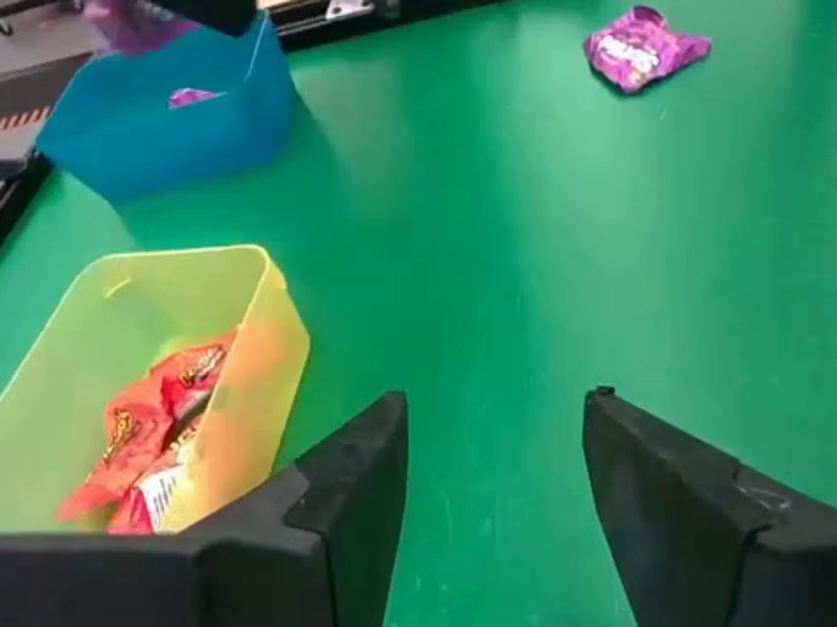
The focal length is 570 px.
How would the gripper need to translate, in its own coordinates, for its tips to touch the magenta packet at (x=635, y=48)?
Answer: I'd say 12.3 cm right, 9.6 cm up and 34.5 cm forward.
